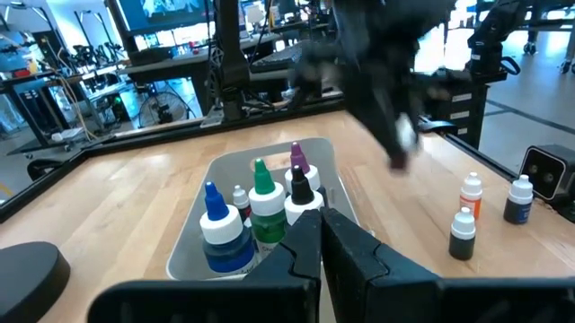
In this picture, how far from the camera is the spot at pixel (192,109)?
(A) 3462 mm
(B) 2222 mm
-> A
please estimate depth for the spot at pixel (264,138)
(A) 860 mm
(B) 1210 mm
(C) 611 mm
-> C
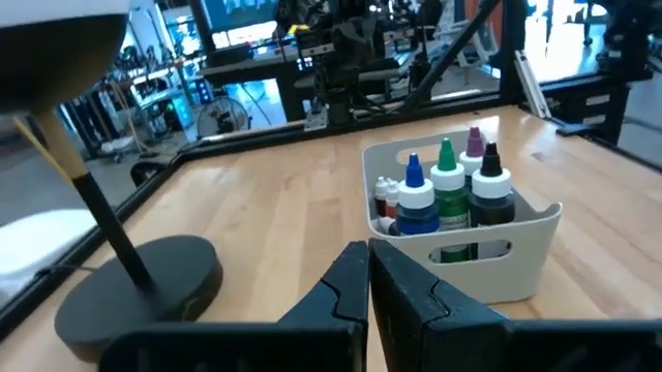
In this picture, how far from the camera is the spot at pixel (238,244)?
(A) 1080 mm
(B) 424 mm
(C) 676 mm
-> B
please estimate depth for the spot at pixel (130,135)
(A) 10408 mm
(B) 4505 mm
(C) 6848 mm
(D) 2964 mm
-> B
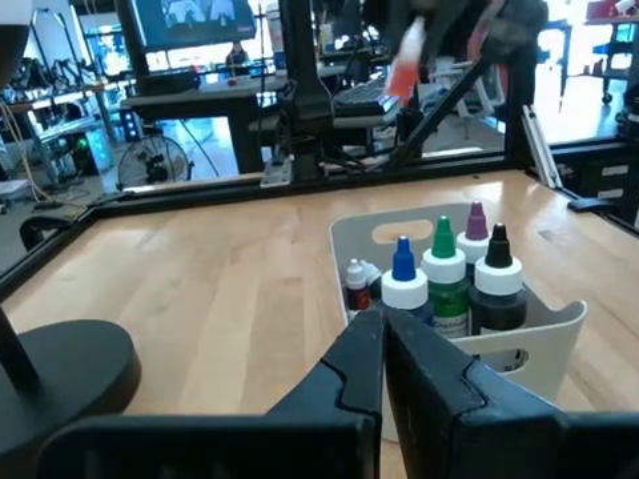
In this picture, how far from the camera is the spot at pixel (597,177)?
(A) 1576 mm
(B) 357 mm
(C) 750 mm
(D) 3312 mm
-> C
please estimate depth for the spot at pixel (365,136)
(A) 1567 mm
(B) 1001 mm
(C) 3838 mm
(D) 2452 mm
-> B
